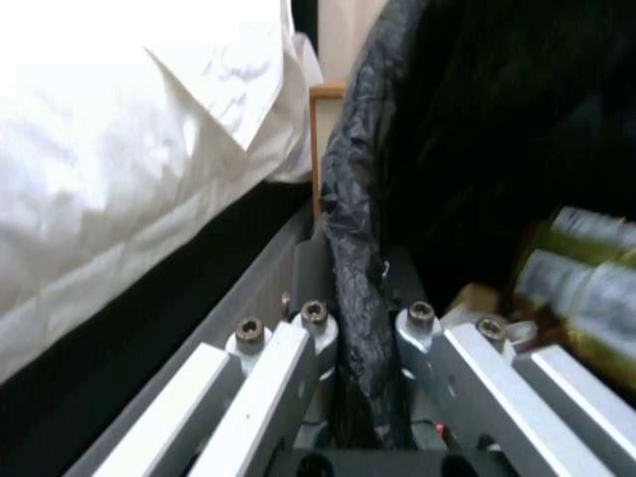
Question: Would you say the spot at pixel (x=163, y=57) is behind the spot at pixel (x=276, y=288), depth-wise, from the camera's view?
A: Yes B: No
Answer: B

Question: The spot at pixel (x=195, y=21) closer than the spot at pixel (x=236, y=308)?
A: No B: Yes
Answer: B

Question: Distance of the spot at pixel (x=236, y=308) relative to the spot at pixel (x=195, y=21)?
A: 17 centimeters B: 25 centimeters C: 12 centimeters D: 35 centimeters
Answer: D

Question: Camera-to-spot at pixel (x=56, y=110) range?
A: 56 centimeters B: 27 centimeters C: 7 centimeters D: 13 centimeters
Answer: B

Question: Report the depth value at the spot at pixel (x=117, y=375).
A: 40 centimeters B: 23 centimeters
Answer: A

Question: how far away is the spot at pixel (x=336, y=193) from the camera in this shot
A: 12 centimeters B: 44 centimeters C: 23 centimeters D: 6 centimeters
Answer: A

